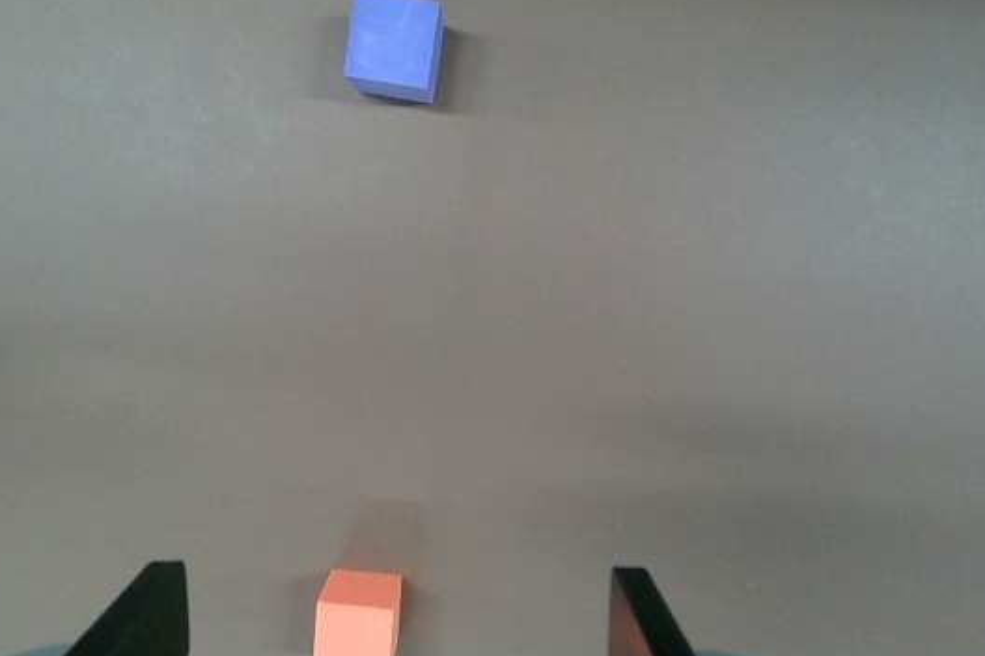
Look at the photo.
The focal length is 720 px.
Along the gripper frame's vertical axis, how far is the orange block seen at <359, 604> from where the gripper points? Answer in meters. 0.209 m down
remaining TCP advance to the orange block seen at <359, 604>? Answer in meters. around 0.375 m
